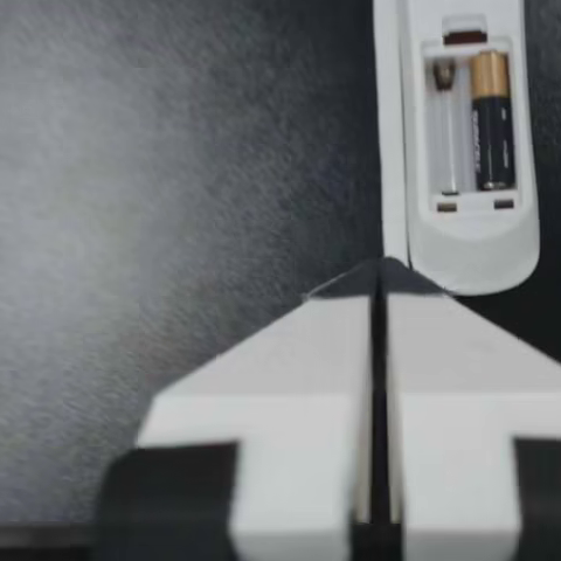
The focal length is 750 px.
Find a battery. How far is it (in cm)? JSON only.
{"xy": [490, 67], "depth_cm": 26.3}
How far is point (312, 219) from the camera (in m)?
0.285
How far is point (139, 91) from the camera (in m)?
0.292
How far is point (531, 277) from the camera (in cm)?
28.0
